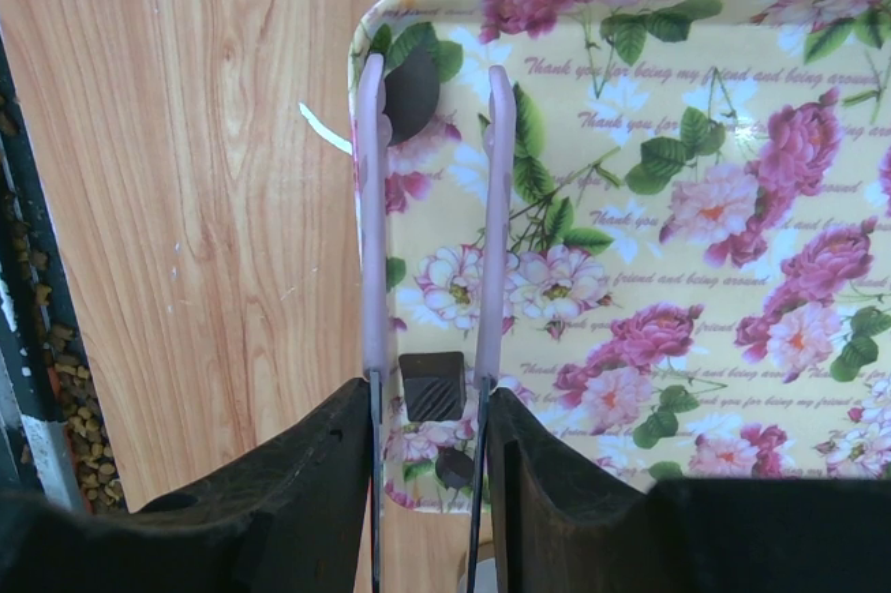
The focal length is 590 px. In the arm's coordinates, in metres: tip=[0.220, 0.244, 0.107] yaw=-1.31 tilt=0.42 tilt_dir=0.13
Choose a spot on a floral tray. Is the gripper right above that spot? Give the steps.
Floral tray: at (768, 326)
Spot straight below the gripper: (424, 268)
Error right in the picture: about 0.142 m
Error up in the picture: about -0.027 m
Picture right, in the arm's axes = (cos(yaw), sin(yaw)) = (cos(-1.31), sin(-1.31)) = (0.258, -0.966)
Picture up, in the arm's axes = (-sin(yaw), cos(yaw)) = (0.966, 0.258)
Move = error right * picture right + error up * picture up = 0.142 * (0.258, -0.966) + (-0.027) * (0.966, 0.258) = (0.011, -0.144) m
Goal = tip + move = (0.220, 0.244) + (0.011, -0.144) = (0.231, 0.100) m
Length of the move = sqrt(0.011^2 + (-0.144)^2) = 0.144 m
Lined up (within 0.02 m)? 0.144 >= 0.02, so no
